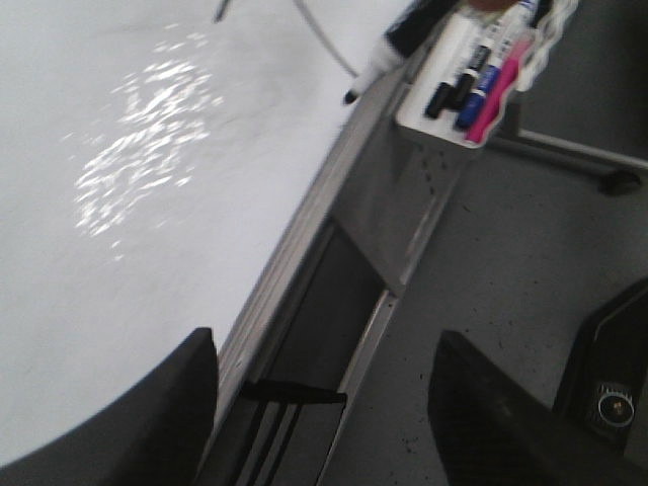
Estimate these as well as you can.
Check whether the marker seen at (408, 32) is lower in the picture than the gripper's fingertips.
No.
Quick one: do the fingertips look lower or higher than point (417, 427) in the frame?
Higher.
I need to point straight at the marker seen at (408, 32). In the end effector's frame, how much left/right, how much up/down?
Right 3.2 cm, then up 7.2 cm.
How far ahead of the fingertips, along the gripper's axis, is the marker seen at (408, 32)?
~9.8 cm.
